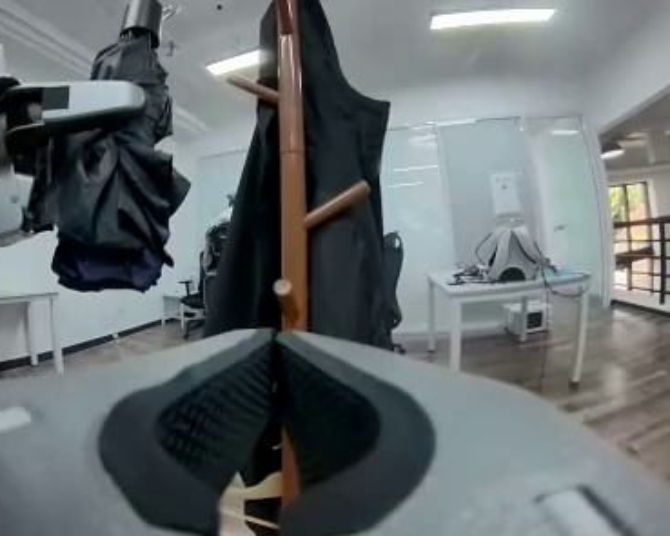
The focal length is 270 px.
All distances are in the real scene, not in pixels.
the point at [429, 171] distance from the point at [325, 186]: 3.17 m
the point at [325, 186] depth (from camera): 0.37 m
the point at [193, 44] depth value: 2.53 m
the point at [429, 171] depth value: 3.15 m
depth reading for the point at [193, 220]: 3.72 m
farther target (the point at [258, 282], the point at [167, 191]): The point at [258, 282]
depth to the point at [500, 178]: 3.01 m
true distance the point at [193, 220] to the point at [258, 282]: 3.91 m
